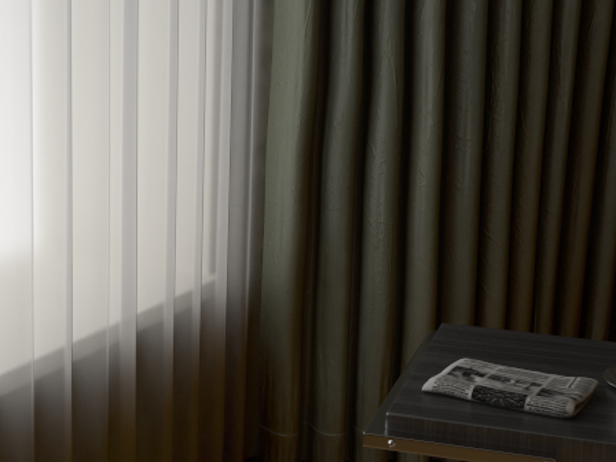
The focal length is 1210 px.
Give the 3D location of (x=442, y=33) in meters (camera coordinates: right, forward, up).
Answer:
(0.29, 2.64, 0.43)

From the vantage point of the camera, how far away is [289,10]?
2580mm

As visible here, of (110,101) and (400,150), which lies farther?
(400,150)

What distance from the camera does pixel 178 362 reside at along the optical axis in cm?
247

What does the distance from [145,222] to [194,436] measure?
19.3 inches

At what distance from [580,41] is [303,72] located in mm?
746

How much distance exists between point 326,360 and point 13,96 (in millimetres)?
1153

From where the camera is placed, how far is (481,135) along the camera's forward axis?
9.00ft

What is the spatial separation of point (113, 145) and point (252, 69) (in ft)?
1.64

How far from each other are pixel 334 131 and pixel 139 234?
1.85 ft

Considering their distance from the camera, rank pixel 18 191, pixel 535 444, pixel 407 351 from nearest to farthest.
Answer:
pixel 535 444
pixel 18 191
pixel 407 351

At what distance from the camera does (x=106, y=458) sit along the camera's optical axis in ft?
7.20

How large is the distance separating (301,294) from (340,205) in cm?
22

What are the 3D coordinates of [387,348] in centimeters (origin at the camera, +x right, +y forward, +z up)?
(18, 276, -27)

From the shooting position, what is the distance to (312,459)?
2.83m

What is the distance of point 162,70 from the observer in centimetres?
225

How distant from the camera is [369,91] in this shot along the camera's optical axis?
106 inches

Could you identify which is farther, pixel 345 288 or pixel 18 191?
pixel 345 288

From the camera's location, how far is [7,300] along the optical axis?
6.35ft

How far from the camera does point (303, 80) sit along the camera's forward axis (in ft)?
8.49

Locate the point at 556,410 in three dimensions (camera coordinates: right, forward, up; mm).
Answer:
(364, 1791, -263)

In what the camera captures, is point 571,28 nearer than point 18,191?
No

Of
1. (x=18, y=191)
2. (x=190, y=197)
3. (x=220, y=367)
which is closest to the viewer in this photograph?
(x=18, y=191)
